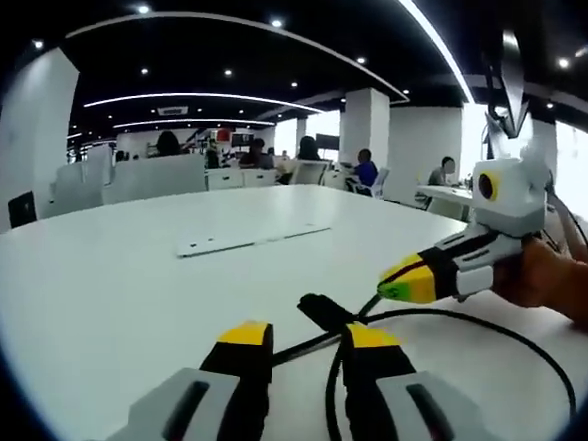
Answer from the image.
foreground pick, point (134, 307) vs point (476, 170): point (476, 170)
pale strip in frame: Y
depth of point (271, 115) (metres): 6.156
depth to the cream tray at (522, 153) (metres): can't see any cream tray
